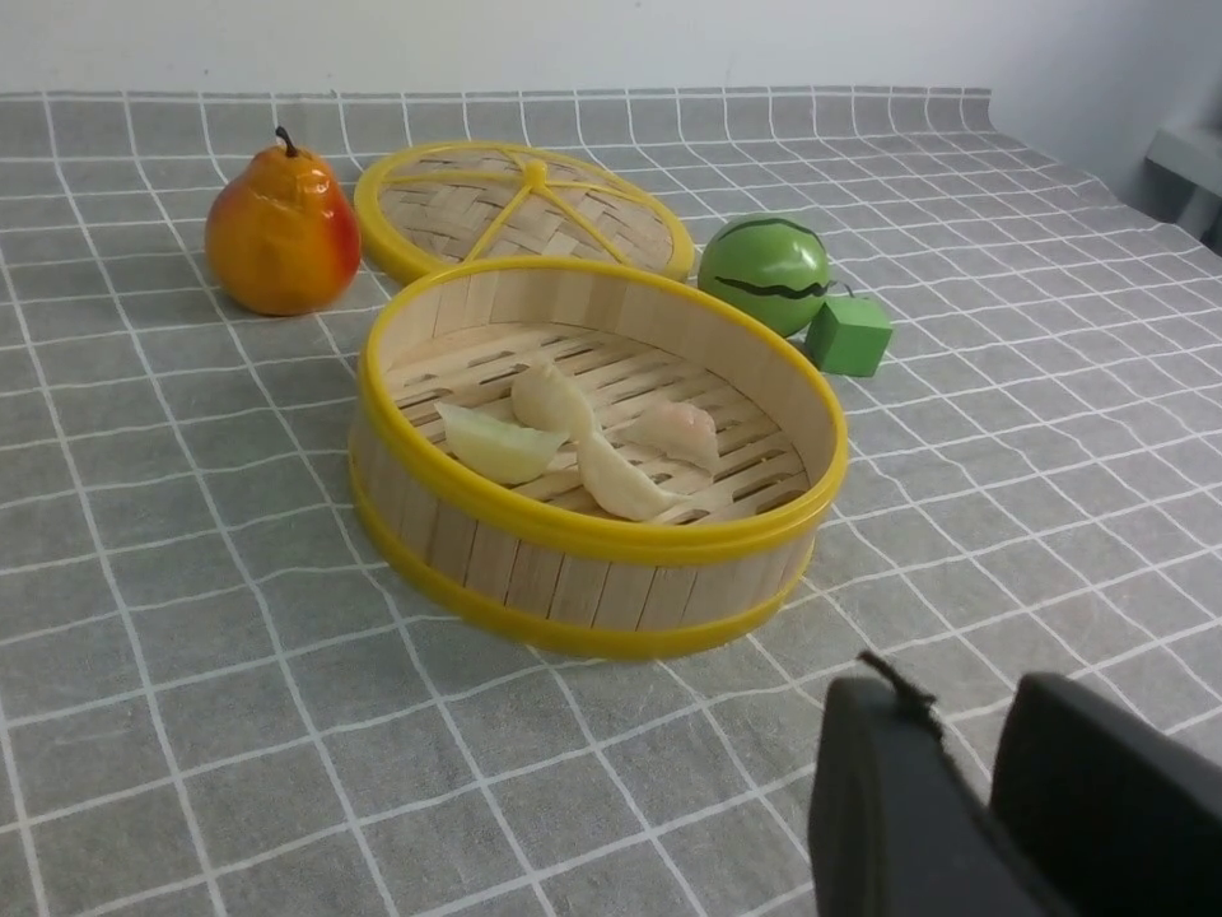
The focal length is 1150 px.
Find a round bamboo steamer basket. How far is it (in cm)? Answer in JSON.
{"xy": [595, 583], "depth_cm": 44.4}
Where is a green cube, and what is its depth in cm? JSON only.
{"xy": [849, 335], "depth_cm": 66.6}
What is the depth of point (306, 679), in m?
0.44
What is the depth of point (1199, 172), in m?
1.22
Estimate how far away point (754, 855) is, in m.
0.42
